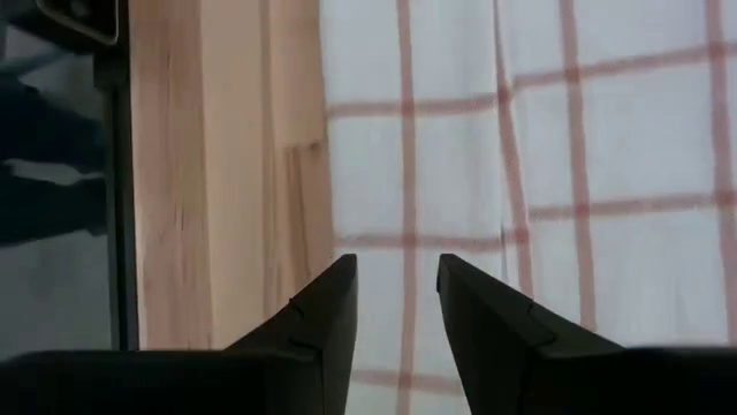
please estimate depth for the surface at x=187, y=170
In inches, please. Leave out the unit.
8.7

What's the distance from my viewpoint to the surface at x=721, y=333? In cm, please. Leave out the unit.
16.2

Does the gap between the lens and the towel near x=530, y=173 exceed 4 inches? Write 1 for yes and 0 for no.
1

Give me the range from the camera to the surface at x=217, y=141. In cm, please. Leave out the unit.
21.8

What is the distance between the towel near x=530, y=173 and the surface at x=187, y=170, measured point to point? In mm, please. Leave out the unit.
191

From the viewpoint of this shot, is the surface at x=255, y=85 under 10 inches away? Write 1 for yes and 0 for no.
1

